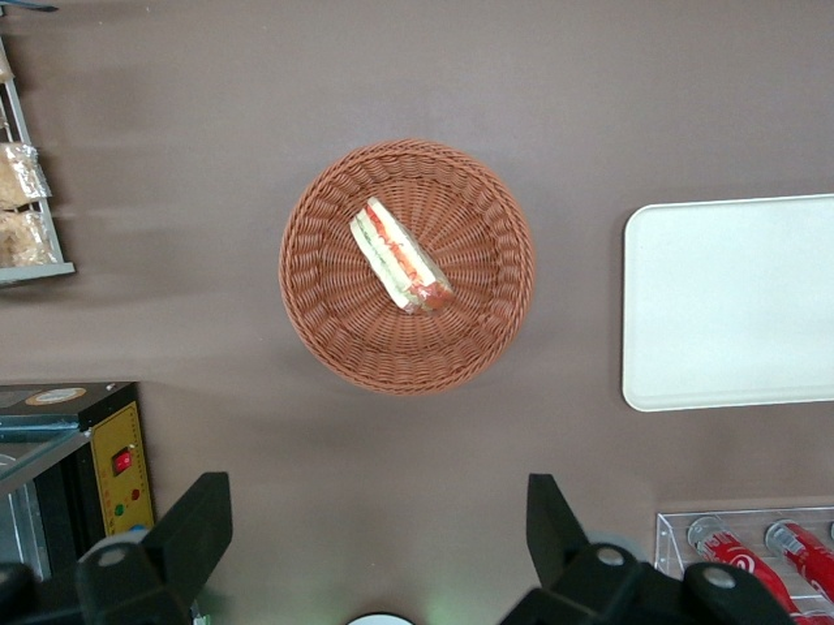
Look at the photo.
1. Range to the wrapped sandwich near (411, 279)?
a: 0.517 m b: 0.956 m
a
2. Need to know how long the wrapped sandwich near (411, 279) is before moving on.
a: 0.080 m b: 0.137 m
b
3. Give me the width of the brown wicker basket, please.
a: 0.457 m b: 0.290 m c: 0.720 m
b
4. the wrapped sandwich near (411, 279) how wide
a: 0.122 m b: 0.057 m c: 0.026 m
b
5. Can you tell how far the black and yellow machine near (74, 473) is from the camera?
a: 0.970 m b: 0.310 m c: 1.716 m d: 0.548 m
d
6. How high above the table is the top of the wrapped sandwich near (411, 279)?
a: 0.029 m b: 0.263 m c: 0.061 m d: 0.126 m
d
